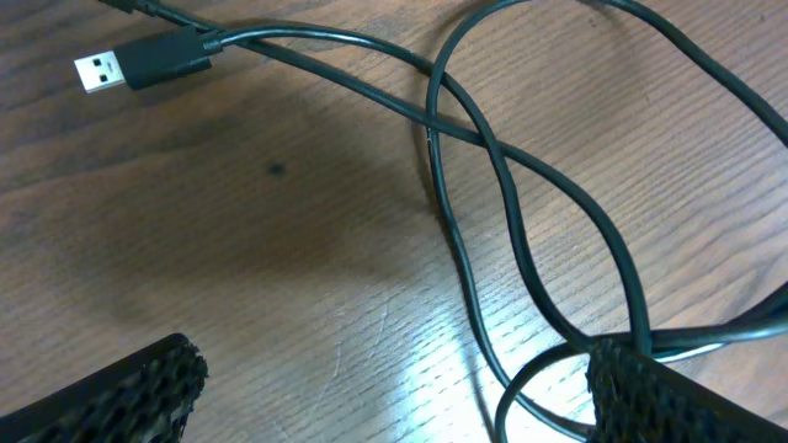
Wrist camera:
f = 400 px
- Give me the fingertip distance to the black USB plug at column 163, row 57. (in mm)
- 138 mm.
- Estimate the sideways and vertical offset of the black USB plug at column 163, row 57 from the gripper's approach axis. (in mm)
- Left by 86 mm, up by 63 mm.
